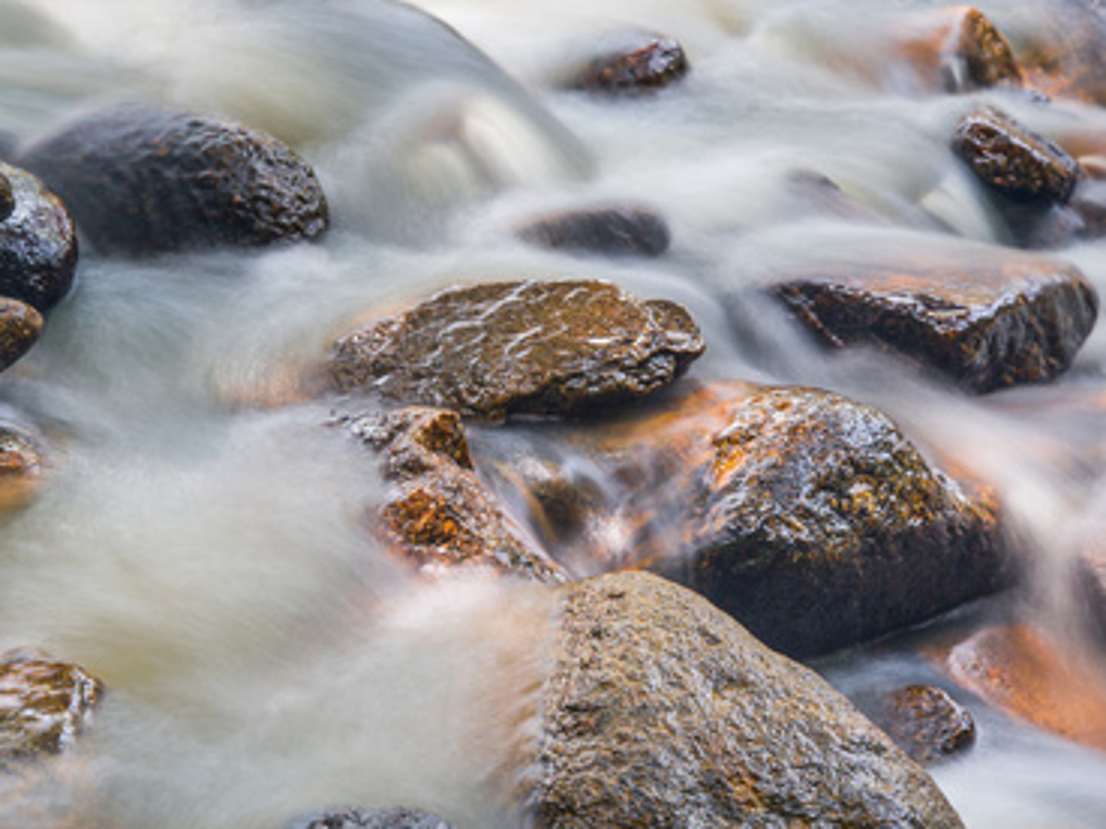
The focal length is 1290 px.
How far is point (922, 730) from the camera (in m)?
4.281
